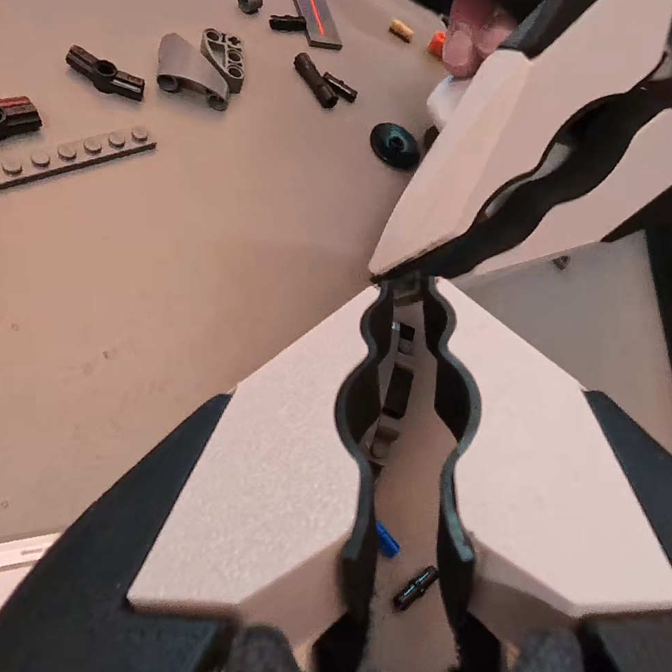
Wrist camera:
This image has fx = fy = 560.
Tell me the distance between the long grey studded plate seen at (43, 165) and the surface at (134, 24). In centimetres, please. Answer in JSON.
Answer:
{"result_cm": 7.9}
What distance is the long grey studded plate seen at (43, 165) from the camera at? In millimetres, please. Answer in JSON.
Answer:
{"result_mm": 187}
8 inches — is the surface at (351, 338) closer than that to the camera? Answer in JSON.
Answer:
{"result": true}
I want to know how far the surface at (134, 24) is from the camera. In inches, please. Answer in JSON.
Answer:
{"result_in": 8.9}
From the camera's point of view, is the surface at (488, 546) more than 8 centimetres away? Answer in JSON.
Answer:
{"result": false}
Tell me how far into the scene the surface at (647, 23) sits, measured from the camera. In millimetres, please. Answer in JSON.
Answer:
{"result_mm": 127}
